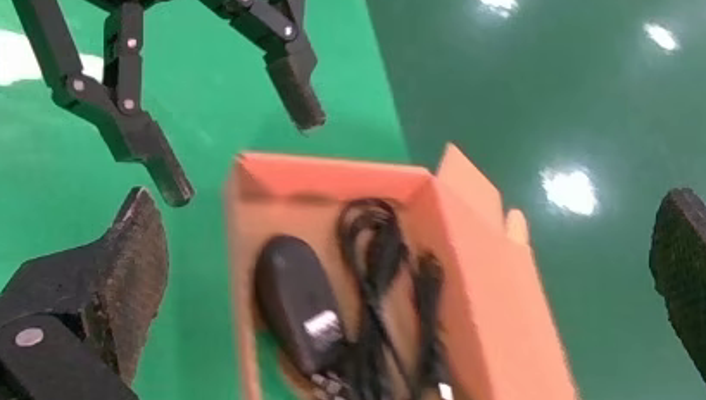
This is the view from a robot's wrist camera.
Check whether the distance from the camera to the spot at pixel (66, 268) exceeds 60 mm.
Yes
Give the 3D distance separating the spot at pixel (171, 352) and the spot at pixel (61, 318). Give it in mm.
454
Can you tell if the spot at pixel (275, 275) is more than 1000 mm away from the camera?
No
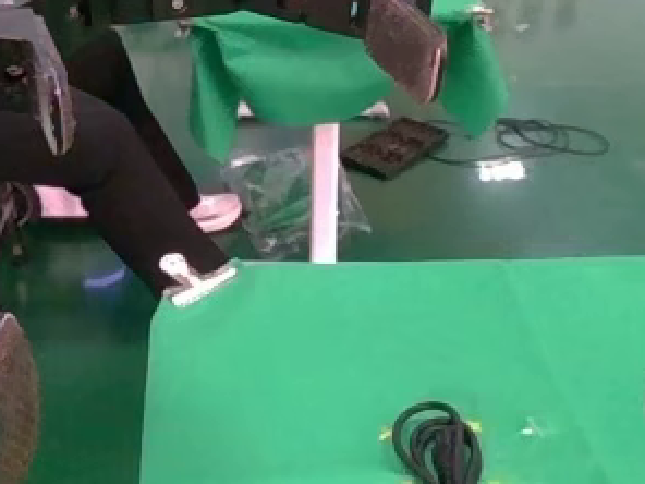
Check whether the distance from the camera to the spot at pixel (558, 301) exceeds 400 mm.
Yes
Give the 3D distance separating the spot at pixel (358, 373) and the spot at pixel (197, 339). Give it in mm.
148
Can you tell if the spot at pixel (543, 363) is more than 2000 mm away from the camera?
No
